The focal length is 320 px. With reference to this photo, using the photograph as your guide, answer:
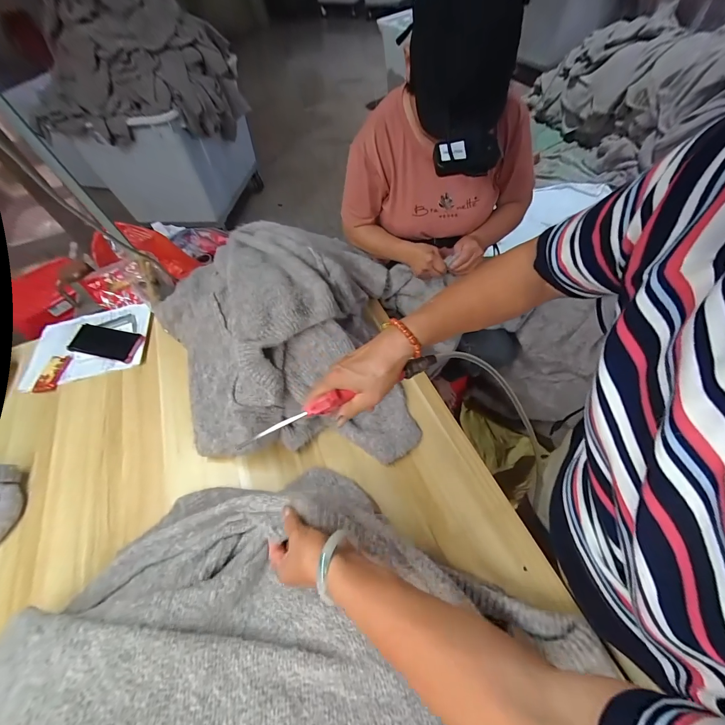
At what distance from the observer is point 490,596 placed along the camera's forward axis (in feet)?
1.432

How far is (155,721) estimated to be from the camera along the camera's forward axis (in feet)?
1.069

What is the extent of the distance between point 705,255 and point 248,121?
2317 millimetres

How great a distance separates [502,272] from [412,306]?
0.519 meters

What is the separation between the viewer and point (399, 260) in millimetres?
817

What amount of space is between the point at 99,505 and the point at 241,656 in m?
0.437

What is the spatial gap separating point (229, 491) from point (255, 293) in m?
0.358

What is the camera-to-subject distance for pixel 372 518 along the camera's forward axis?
469 millimetres

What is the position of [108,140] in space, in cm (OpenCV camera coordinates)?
(-117.8, -103.0, 150.3)

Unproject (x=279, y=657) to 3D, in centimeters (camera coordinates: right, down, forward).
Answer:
(-9.2, 32.4, 35.7)

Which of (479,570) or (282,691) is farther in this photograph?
(479,570)

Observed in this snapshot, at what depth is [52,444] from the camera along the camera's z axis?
2.179ft

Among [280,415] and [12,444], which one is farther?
[12,444]

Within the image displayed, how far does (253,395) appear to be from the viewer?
53.2 centimetres

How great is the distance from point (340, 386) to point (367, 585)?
0.654 ft

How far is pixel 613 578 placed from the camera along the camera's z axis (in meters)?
0.291

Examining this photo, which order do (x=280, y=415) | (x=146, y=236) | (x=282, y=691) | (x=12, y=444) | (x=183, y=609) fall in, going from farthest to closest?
1. (x=146, y=236)
2. (x=12, y=444)
3. (x=280, y=415)
4. (x=183, y=609)
5. (x=282, y=691)

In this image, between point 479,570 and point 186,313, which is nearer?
point 479,570

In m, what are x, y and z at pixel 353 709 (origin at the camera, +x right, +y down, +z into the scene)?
(-0.009, 0.362, 0.338)

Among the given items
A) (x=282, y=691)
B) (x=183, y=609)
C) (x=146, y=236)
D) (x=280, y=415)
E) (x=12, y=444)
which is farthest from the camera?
(x=146, y=236)

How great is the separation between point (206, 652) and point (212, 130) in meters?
2.096

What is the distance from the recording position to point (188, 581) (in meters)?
0.422

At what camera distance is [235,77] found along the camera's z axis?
5.731 ft
